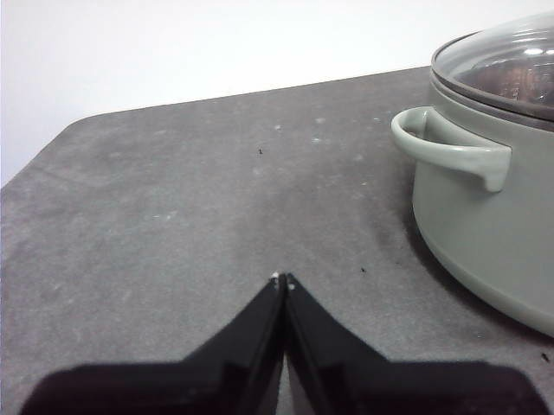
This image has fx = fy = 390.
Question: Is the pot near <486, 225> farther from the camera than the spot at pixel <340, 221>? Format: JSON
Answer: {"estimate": false}

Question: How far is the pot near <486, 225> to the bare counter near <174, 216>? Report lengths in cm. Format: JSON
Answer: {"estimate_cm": 29.3}

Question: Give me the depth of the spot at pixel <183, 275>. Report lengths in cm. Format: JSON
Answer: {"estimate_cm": 32.6}

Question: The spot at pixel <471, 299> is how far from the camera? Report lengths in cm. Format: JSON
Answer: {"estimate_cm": 26.8}

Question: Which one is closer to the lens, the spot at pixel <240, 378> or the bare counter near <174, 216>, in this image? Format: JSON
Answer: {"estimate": "spot at pixel <240, 378>"}

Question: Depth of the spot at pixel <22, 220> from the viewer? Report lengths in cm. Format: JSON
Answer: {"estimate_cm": 44.2}

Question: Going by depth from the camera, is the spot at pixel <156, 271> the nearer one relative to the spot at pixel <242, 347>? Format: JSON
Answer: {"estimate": false}

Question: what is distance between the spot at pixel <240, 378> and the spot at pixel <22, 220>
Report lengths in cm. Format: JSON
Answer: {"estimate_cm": 47.2}

